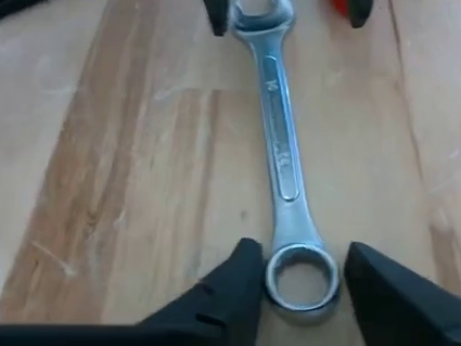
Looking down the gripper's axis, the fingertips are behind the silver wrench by 2.7 centimeters.
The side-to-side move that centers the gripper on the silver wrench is 1.5 centimeters to the left.
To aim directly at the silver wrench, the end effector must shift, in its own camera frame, up.
